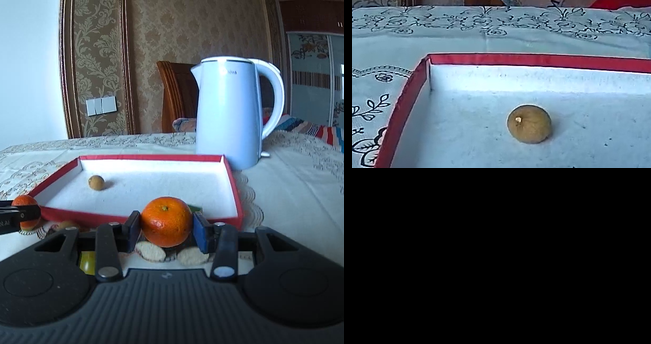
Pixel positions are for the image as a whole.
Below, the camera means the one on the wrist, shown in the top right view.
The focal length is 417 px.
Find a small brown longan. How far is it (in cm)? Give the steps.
Pixel: (529, 123)
Opposite edges: (506, 124), (551, 124)
Span in pixels = 551 - 506 = 45 px
Physical span ≈ 3.3 cm
Distance from the camera = focal length · physical span / span in pixels = 417 · 3.3 / 45 = 30.6 cm
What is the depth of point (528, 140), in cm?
29.9
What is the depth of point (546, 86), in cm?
37.4
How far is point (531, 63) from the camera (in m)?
0.370
